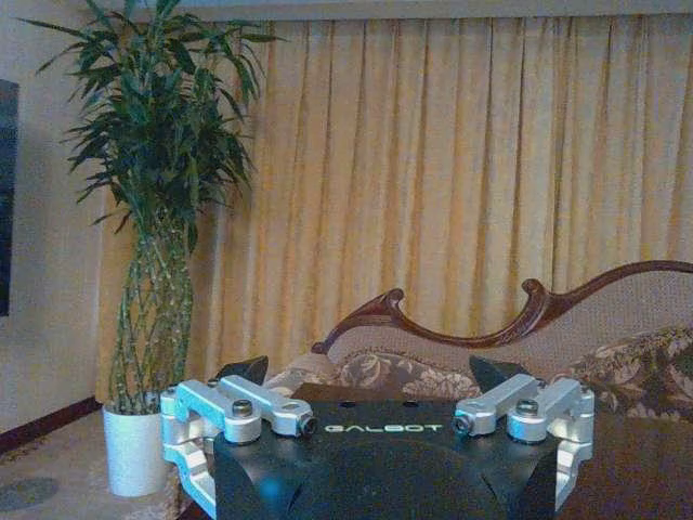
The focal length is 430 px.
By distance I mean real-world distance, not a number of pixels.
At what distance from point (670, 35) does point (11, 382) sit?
3.736 metres

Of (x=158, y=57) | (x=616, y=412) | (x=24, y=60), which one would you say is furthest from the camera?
(x=24, y=60)

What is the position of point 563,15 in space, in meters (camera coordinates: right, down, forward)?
(1.121, -1.295, 2.198)

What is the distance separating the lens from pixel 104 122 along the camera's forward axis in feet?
5.446

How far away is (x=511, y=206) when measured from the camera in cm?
222.0

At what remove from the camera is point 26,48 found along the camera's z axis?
2.024 m

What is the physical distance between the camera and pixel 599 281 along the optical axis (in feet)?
5.602

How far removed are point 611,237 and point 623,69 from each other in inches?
34.65

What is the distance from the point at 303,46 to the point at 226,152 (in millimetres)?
1029

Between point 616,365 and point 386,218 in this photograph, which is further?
point 386,218

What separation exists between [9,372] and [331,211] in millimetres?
1784

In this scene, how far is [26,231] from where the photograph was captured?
6.849ft

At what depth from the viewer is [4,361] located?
6.590ft

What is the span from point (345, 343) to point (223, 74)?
1750 mm

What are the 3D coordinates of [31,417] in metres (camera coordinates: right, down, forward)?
(-1.623, 0.786, 2.164)

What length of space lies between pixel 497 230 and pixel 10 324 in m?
2.458

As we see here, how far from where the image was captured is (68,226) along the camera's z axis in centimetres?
232.7

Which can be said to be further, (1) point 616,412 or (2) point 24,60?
(2) point 24,60

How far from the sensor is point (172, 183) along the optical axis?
1771 mm

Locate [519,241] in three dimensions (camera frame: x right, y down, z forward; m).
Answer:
(0.893, -0.123, 2.220)

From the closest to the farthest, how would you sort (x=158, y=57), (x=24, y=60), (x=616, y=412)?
(x=616, y=412) → (x=158, y=57) → (x=24, y=60)

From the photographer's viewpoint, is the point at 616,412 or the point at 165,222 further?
the point at 165,222

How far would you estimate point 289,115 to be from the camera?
7.968 feet
